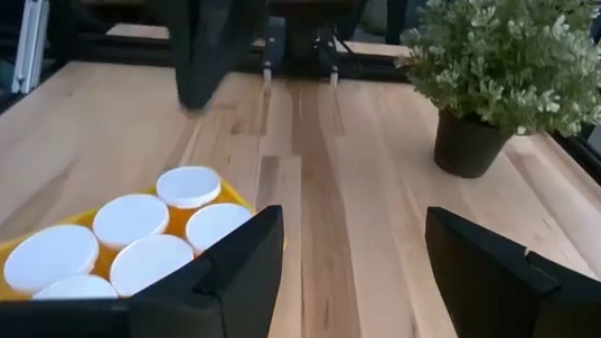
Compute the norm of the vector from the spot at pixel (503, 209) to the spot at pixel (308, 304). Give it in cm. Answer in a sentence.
The actual distance between the spot at pixel (503, 209) and the spot at pixel (308, 304) is close to 23.4 cm.
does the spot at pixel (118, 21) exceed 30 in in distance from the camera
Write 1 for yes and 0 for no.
0
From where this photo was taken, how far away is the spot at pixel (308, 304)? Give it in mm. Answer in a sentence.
The range from the camera to the spot at pixel (308, 304) is 279 mm.
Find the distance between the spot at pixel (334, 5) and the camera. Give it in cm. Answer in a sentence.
The depth of the spot at pixel (334, 5) is 22.6 cm.
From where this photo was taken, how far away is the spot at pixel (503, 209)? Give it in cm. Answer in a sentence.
The spot at pixel (503, 209) appears at a camera distance of 37.0 cm.
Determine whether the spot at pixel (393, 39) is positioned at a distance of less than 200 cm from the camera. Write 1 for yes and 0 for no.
0
